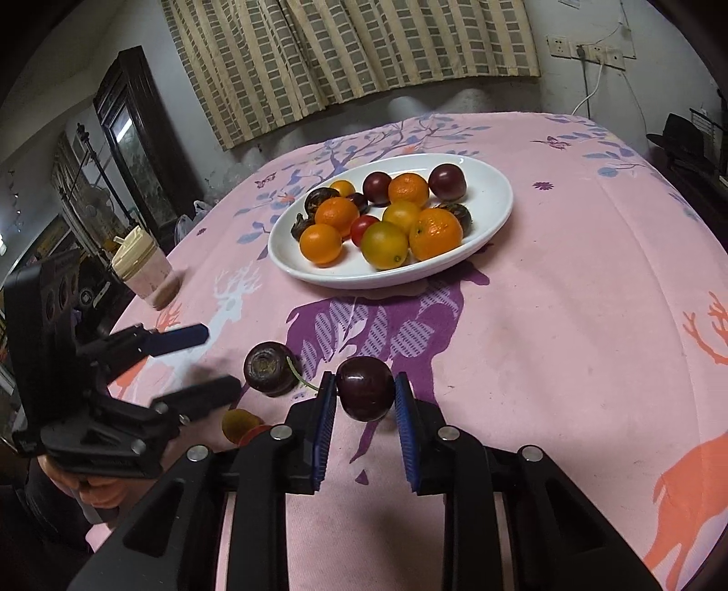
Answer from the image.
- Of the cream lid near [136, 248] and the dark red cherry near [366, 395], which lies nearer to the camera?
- The closer one is the dark red cherry.
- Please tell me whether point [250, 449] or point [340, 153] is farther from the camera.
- point [340, 153]
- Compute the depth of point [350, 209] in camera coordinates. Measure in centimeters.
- The camera is 26.8 centimeters from point [350, 209].
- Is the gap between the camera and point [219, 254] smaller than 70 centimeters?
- Yes
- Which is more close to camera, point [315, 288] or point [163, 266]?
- Going with point [315, 288].
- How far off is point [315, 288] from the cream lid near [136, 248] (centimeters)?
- 29.8 centimeters
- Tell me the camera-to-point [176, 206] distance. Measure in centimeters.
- 131.6 centimeters from the camera.
